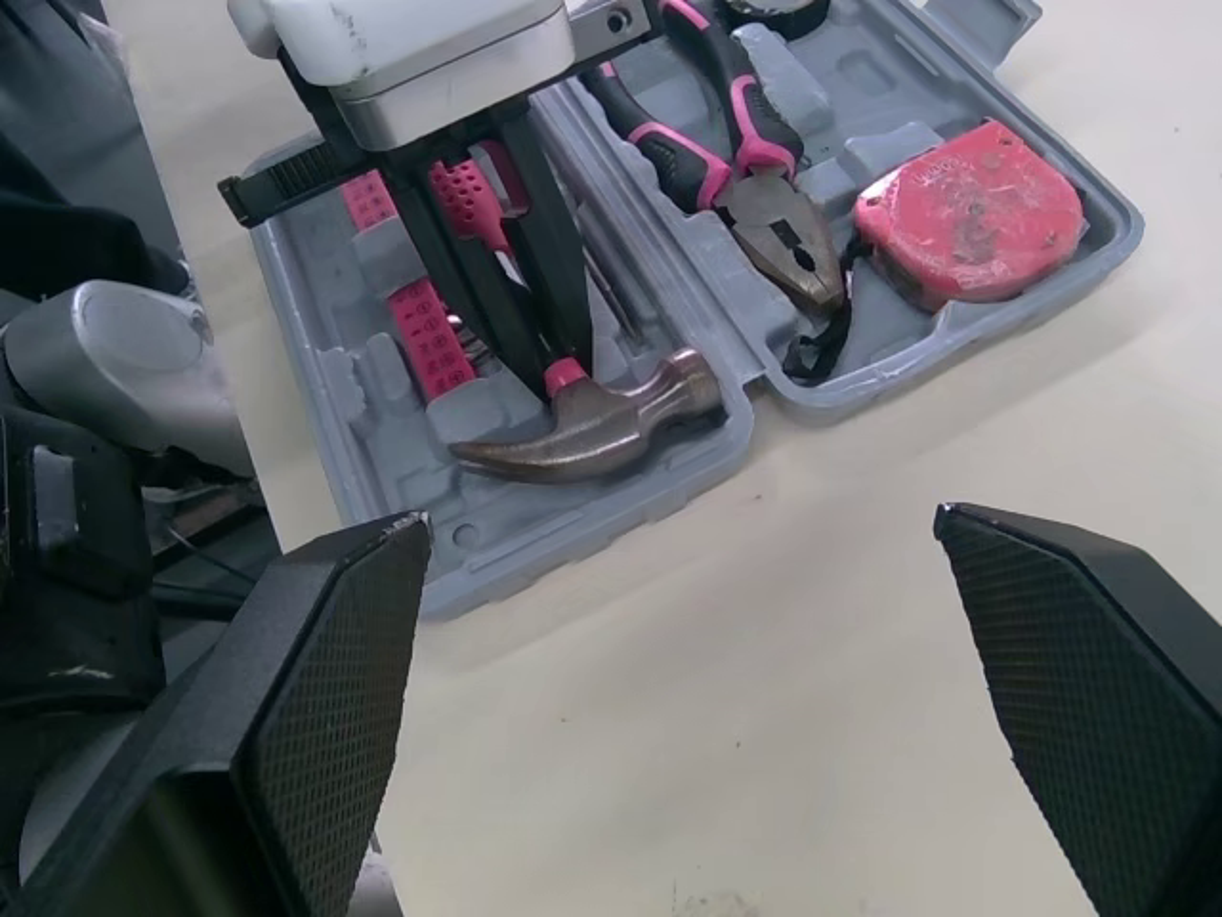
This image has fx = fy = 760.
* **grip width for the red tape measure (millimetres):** 58
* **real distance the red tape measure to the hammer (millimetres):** 129
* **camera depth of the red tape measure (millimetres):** 227
